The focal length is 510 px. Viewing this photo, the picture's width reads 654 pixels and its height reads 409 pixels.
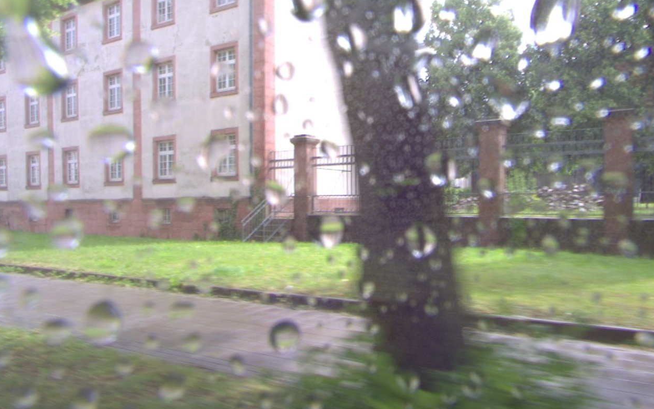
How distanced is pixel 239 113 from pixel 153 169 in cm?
575

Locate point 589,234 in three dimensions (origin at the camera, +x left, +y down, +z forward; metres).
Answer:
(-6.93, 0.76, 13.05)

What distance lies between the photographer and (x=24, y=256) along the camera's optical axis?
13452 mm

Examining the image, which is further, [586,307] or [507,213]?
[507,213]

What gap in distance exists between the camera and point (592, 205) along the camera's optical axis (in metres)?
13.2

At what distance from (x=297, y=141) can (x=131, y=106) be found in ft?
33.9

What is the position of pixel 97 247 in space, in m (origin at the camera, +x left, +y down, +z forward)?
(6.80, 1.23, 15.80)

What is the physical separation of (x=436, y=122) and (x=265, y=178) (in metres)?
17.6

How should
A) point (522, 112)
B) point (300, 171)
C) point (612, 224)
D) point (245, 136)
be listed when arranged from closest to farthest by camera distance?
point (612, 224) < point (300, 171) < point (245, 136) < point (522, 112)

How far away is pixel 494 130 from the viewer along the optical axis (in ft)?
47.7

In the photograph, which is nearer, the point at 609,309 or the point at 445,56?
the point at 445,56

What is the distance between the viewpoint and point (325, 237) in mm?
18099

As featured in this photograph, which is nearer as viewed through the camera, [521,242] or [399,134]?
[399,134]

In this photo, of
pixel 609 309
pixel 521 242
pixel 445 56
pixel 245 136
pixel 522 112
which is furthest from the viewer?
pixel 522 112

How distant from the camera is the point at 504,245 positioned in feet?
47.1

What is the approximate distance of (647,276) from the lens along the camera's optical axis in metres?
8.16

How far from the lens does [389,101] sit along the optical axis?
2.43 metres

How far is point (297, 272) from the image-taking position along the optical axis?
31.0ft

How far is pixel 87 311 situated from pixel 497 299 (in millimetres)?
5548

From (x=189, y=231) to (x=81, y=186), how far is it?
8.54m

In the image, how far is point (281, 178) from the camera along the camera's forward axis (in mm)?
20535

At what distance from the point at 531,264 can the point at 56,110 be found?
2700 centimetres

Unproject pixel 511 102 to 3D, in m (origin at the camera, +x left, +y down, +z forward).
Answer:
(-10.86, -5.76, 29.45)
